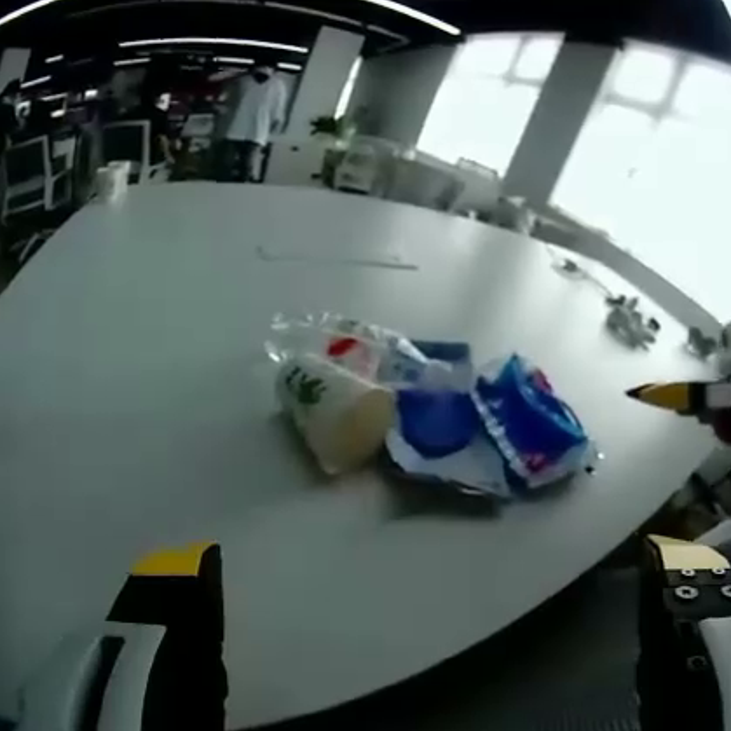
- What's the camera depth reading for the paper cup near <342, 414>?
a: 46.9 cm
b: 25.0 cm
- b
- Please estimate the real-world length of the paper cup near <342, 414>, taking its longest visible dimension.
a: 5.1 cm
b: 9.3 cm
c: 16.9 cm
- b
